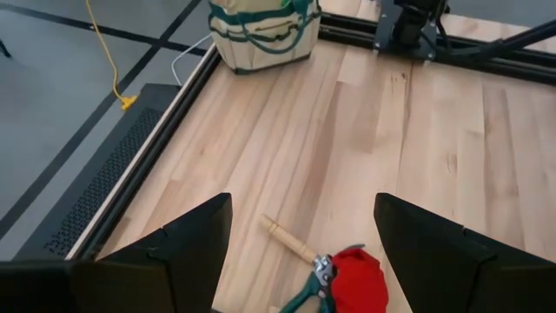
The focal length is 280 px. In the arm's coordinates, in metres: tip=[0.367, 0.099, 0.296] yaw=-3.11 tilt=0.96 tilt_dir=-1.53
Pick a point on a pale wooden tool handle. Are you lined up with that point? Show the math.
Pale wooden tool handle: at (292, 243)
Spot straight below the gripper: (292, 311)
Error right in the picture ≈ 0.001 m
Error up in the picture ≈ 0.080 m
Picture right, in the arm's axes = (cos(yaw), sin(yaw)) = (cos(-3.11), sin(-3.11)) = (-1.000, -0.032)
Picture up, in the arm's axes = (-sin(yaw), cos(yaw)) = (0.032, -1.000)
Move = error right * picture right + error up * picture up = 0.001 * (-1.000, -0.032) + 0.080 * (0.032, -1.000) = (0.002, -0.080) m
New position = tip + move = (0.367, 0.099) + (0.002, -0.080) = (0.369, 0.019) m
Length of the move = sqrt(0.002^2 + (-0.080)^2) = 0.080 m
Lined up (within 0.02 m)? 0.080 >= 0.02, so no
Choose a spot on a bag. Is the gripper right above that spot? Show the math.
Bag: at (263, 29)
Spot straight below the gripper: (292, 311)
Error right in the picture ≈ -0.043 m
Error up in the picture ≈ 0.405 m
Picture right, in the arm's axes = (cos(yaw), sin(yaw)) = (cos(-3.11), sin(-3.11)) = (-1.000, -0.032)
Picture up, in the arm's axes = (-sin(yaw), cos(yaw)) = (0.032, -1.000)
Move = error right * picture right + error up * picture up = -0.043 * (-1.000, -0.032) + 0.405 * (0.032, -1.000) = (0.056, -0.404) m
New position = tip + move = (0.367, 0.099) + (0.056, -0.404) = (0.423, -0.305) m
Length of the move = sqrt(0.056^2 + (-0.404)^2) = 0.408 m
Lined up (within 0.02 m)? 0.408 >= 0.02, so no
